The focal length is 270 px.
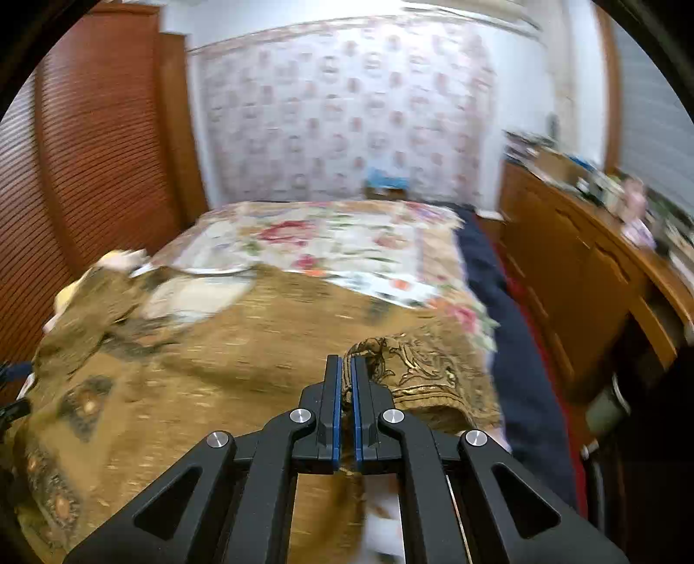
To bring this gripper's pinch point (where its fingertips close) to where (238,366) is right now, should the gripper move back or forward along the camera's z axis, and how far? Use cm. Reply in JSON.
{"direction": "forward", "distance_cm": 10.9}

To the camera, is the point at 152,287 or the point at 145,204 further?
the point at 145,204

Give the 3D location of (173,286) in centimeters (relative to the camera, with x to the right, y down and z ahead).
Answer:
(-28.4, -1.6, 38.4)

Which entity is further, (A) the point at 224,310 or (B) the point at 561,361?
(B) the point at 561,361

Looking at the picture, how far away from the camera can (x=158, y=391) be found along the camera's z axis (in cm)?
22.8

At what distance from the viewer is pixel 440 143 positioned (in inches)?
64.73

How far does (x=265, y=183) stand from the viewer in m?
2.05

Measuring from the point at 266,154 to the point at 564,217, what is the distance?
209.3cm

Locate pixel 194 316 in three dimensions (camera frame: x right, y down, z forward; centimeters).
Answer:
(-20.1, 2.7, 32.4)

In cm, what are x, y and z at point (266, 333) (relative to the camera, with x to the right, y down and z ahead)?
(-8.5, 4.0, 28.3)

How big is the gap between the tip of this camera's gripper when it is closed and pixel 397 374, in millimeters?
27

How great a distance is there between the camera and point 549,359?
1.09 m

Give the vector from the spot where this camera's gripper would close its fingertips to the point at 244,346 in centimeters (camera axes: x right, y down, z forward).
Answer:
(-10.5, 1.5, 13.6)

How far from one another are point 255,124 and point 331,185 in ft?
2.69

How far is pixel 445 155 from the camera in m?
1.69

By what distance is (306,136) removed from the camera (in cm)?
178.1

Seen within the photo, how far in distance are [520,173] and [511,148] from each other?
0.946ft

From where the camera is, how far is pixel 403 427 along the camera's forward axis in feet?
0.24

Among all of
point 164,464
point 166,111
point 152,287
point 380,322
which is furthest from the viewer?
point 166,111

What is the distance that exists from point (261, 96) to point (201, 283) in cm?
199.0

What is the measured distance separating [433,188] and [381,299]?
1.86m

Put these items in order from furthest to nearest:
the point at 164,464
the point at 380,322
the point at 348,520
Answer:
1. the point at 380,322
2. the point at 164,464
3. the point at 348,520

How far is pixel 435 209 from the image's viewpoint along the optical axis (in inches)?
50.13

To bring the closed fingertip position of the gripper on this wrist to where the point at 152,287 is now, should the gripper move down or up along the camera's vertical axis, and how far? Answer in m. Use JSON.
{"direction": "up", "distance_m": 0.052}

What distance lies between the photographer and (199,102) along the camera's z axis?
1.61m

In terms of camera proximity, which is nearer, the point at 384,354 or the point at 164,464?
the point at 384,354

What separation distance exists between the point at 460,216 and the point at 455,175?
2.546 ft
